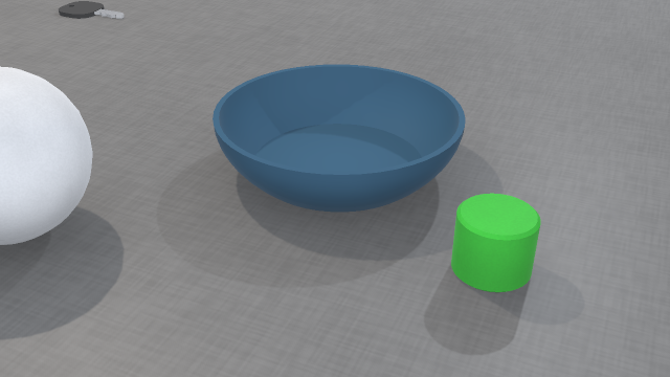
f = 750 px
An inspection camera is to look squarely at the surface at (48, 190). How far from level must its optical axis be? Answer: About 1°
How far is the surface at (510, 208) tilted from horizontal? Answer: About 0°
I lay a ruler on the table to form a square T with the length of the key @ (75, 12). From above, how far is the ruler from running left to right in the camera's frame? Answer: About 67°
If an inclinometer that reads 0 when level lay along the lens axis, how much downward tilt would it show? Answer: About 31°
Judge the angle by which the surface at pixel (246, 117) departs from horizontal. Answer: About 60°
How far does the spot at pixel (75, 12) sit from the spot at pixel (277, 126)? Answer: About 9.3 inches
